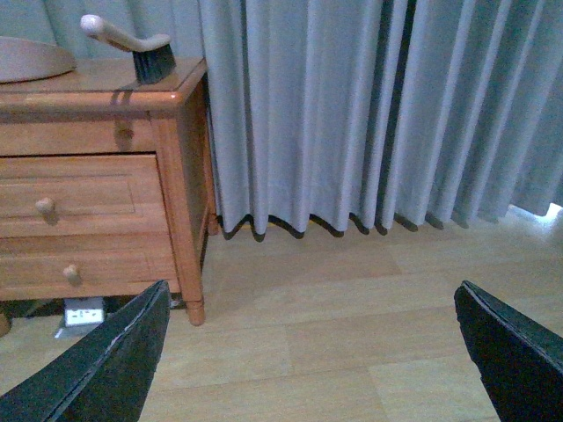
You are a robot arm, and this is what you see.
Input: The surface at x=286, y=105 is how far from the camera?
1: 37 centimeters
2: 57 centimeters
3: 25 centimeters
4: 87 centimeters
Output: 4
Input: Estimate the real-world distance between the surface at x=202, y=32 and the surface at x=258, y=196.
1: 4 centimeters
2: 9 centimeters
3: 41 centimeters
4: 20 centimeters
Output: 3
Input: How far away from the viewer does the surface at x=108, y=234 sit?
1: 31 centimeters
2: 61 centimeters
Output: 2
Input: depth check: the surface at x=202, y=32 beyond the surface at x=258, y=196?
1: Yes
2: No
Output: 2
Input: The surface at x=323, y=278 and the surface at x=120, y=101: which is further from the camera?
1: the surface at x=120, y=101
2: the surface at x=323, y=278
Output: 2
